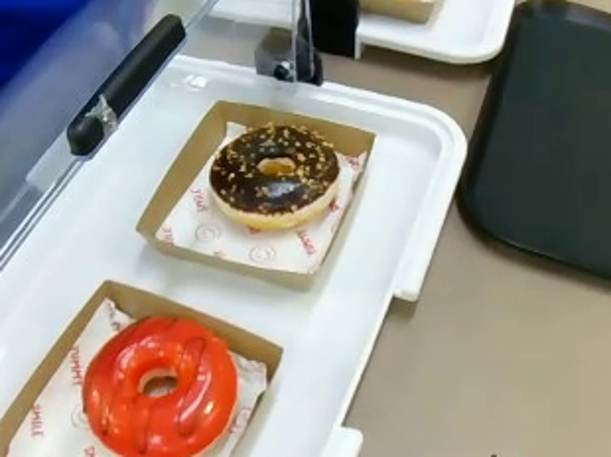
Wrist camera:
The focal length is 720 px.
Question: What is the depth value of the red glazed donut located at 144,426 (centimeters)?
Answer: 38.9

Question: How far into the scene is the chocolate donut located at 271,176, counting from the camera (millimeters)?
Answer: 501

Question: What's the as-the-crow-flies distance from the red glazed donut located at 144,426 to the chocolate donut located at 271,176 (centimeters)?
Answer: 20.5

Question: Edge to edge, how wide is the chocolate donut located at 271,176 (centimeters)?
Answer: 9.1

